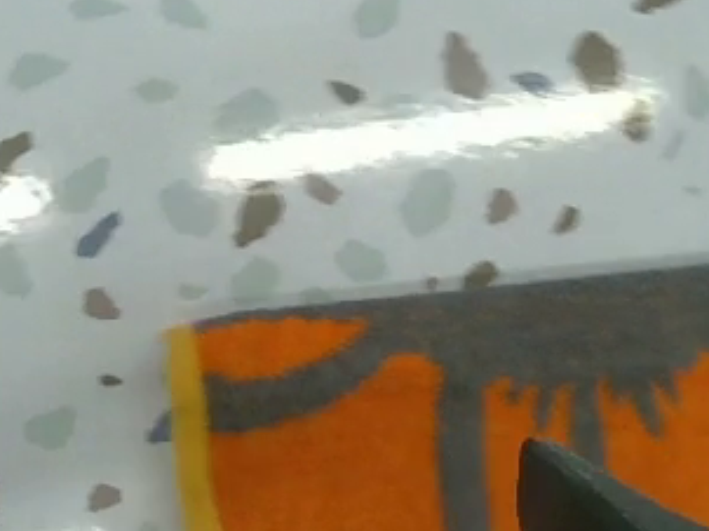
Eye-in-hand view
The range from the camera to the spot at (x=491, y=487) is 262 millimeters.
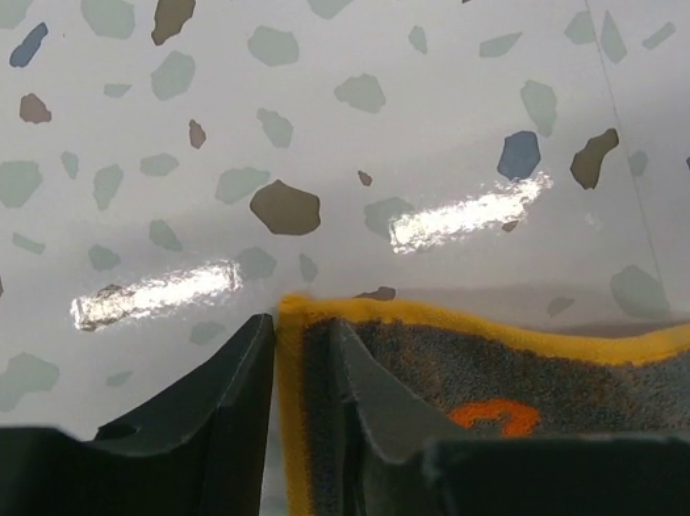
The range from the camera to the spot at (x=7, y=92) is 153 millimeters.
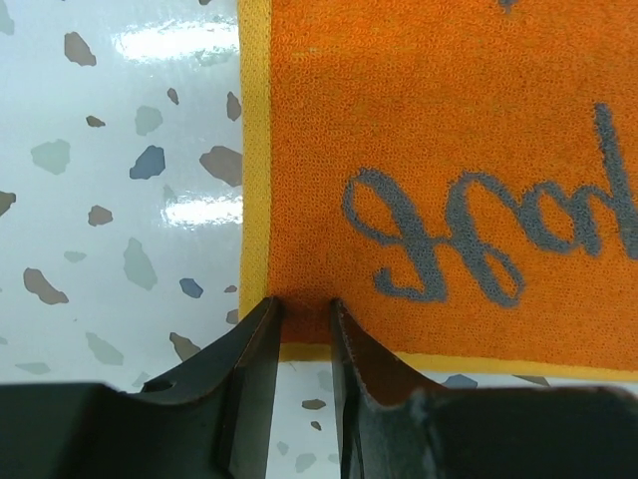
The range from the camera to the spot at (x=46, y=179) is 138 millimeters.
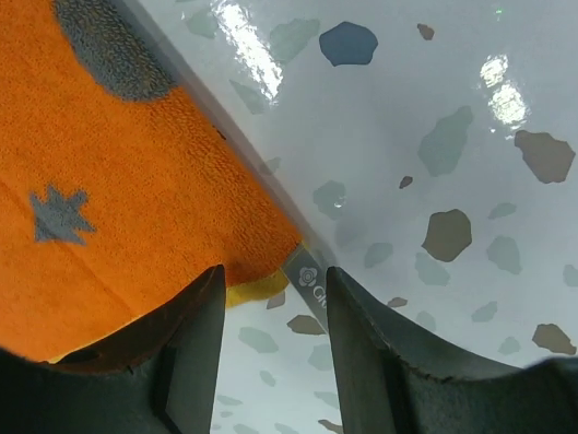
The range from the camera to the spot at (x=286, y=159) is 143 millimeters.
